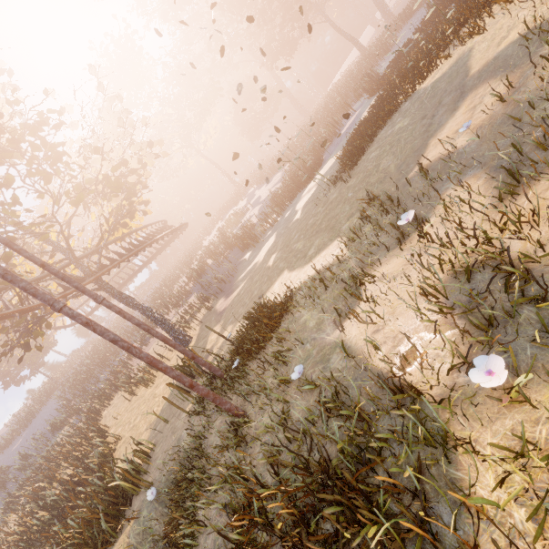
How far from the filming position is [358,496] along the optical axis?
2786 millimetres

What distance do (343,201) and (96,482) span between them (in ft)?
46.3

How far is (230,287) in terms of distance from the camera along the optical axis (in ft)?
61.6

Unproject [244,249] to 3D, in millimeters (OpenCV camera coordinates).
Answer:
(-2314, -1917, 22362)

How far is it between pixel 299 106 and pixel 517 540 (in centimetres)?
6016

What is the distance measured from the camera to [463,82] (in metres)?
7.06

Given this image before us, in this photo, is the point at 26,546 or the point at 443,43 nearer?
the point at 443,43

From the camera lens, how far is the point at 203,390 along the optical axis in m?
5.39

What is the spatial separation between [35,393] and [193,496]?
67473mm

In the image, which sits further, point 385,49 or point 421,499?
point 385,49

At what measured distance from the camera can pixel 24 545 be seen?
1473 centimetres

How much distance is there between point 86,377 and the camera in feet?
105

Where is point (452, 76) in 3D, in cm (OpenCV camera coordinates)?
(477, -532, 773)

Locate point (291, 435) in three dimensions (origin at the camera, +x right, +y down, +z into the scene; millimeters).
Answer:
(223, 2077, 3802)

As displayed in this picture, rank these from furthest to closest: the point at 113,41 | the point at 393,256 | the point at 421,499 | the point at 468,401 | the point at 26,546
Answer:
the point at 113,41 → the point at 26,546 → the point at 393,256 → the point at 468,401 → the point at 421,499

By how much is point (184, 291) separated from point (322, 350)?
2400 centimetres

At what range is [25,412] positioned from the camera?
4744 centimetres

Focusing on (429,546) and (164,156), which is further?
(164,156)

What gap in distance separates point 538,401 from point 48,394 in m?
58.8

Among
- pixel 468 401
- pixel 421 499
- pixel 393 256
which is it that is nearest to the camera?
pixel 421 499

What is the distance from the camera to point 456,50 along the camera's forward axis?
8.43m

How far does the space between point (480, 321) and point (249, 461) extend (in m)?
3.89

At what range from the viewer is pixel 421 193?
607 cm
